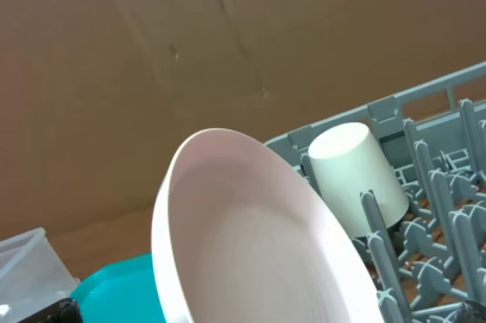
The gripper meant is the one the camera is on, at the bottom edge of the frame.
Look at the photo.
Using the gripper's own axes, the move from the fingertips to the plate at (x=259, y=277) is 0.4 cm left, 6.4 cm down and 9.6 cm forward.
